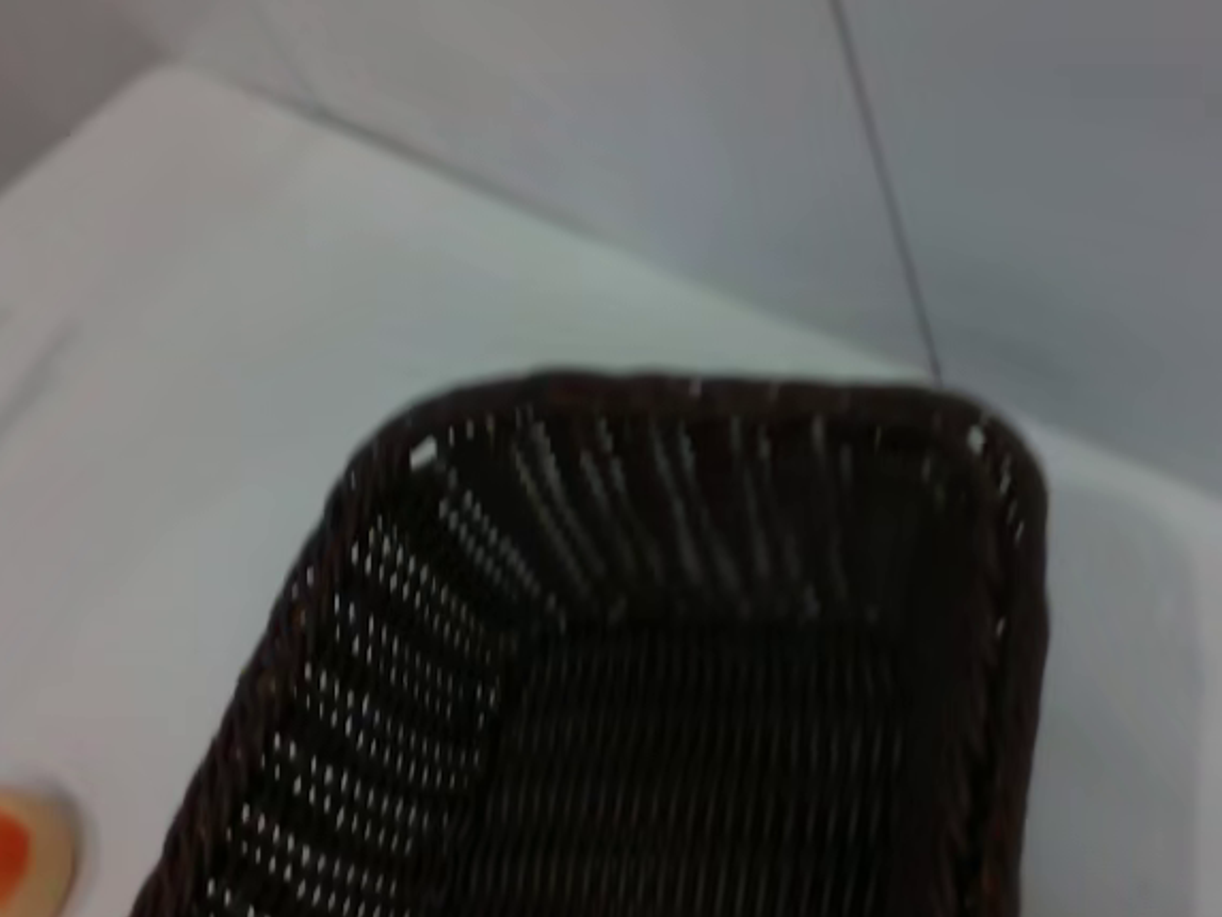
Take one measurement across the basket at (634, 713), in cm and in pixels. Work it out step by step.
Real size ≈ 21.6 cm
Edge pixels: (235, 697), (1037, 697)
Apparent size = 1037 − 235 = 802 px
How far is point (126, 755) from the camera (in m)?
0.480
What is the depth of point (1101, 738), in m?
0.365
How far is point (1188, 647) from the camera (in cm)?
37.3
